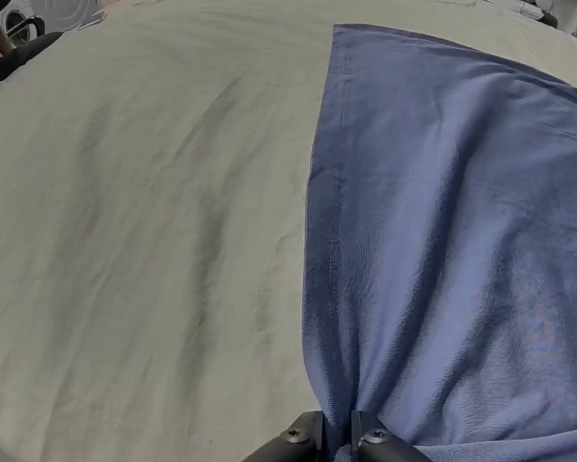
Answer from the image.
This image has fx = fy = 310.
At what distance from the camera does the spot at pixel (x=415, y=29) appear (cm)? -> 37.1 cm, roughly.
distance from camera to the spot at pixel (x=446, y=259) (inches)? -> The depth is 5.7 in.
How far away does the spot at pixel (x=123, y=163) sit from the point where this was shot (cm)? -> Somewhere near 21.0 cm.
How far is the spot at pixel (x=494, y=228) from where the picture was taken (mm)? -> Approximately 153 mm.
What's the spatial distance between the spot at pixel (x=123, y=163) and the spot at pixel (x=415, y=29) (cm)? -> That's roughly 40.8 cm.
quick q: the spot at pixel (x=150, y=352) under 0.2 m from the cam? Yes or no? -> Yes.
